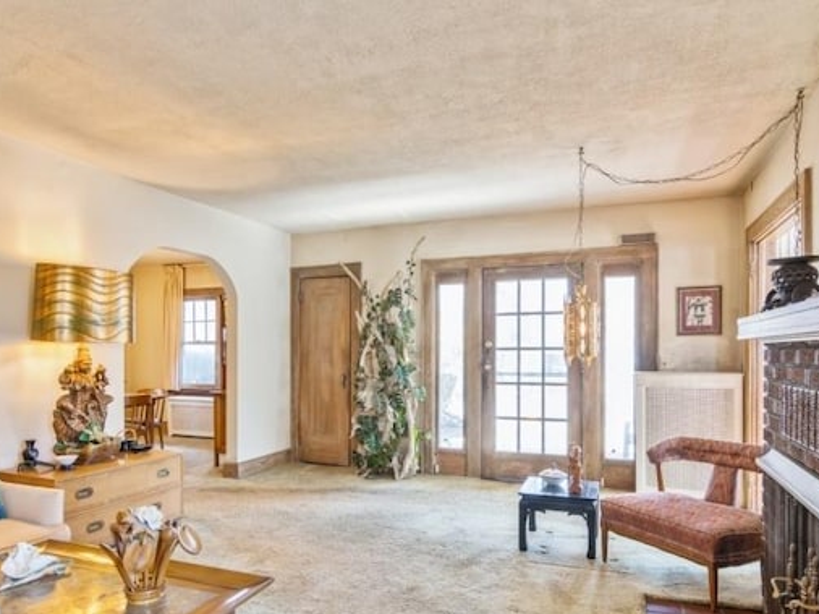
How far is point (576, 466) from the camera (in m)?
3.492
